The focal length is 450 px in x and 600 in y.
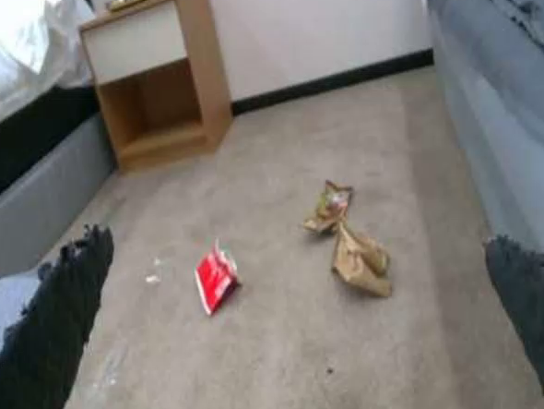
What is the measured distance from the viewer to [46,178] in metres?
1.435

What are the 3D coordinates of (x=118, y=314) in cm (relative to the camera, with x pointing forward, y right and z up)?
(102.5, -35.7, -19.2)

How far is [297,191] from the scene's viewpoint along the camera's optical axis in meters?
1.264

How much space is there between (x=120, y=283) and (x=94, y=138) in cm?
74.6

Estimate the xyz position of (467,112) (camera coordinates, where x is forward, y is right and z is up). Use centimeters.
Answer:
(89.9, 38.1, 13.4)

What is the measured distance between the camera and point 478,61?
73.1 cm

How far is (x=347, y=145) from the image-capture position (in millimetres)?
1413

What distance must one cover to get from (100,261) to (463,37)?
877mm

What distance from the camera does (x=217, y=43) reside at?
1872 mm

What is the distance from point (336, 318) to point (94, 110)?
136.1cm

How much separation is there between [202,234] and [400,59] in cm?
101.6

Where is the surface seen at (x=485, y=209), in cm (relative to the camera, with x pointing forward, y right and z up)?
(93.4, 43.8, -0.8)

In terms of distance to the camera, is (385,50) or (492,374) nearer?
(492,374)

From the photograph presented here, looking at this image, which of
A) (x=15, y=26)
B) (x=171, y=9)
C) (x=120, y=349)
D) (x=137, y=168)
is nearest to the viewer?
(x=120, y=349)

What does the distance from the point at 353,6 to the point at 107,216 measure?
1.081m

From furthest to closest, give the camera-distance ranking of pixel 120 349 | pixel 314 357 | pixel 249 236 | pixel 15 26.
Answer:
pixel 15 26 → pixel 249 236 → pixel 120 349 → pixel 314 357

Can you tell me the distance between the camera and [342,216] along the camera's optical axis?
1098mm

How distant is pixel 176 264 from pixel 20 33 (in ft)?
2.465

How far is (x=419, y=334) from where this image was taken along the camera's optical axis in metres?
0.754

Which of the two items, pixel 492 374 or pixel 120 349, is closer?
pixel 492 374

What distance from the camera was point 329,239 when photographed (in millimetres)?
1043

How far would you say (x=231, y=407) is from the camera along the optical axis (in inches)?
28.68

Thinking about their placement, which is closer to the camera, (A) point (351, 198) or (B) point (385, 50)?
(A) point (351, 198)
